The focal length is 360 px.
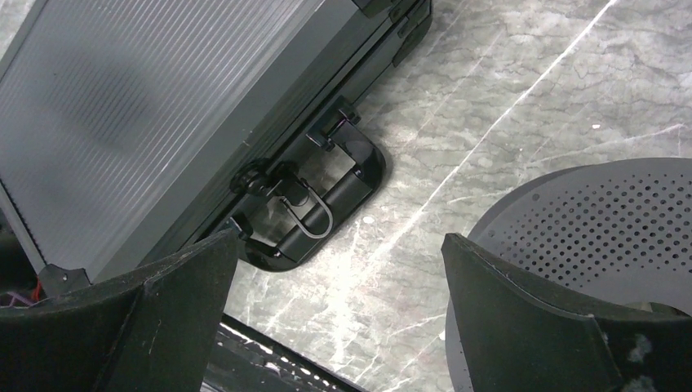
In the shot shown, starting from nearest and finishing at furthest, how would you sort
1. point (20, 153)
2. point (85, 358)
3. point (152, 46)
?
point (85, 358) < point (152, 46) < point (20, 153)

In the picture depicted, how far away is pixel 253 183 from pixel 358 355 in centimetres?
16.8

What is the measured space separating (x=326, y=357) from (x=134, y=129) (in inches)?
8.99

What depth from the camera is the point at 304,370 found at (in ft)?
1.009

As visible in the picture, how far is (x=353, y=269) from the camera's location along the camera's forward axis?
29.1cm

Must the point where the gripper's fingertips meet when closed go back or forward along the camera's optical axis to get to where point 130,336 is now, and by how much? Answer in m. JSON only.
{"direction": "back", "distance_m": 0.070}

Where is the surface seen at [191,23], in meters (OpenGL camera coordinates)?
(-0.097, 0.102, -0.211)

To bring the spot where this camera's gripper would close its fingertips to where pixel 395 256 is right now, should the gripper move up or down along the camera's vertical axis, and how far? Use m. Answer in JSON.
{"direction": "down", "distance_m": 0.031}

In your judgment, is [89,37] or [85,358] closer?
[85,358]

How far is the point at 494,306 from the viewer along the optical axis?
0.095m

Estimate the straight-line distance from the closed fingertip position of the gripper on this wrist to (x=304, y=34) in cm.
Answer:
10.8

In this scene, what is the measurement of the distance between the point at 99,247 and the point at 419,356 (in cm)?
24.2

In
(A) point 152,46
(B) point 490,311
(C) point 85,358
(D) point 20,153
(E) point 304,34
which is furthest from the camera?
(D) point 20,153

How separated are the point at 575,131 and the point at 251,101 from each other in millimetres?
213

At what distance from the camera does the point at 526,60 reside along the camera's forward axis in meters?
0.247

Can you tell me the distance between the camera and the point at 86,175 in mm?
237

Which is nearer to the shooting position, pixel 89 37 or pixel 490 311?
pixel 490 311

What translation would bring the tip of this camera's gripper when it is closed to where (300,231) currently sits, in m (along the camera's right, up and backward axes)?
(-0.035, -0.011, -0.131)

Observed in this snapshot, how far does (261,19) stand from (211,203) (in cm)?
11.9

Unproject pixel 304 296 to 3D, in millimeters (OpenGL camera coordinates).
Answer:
(-41, -88, -306)

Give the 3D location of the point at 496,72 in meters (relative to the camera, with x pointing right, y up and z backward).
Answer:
(0.104, 0.088, -0.254)

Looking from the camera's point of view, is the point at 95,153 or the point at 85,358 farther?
the point at 95,153

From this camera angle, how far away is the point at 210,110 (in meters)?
0.200

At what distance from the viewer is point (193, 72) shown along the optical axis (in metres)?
0.207

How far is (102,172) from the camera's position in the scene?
232 millimetres

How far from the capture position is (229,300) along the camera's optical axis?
1.080 ft

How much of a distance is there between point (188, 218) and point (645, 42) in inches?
12.46
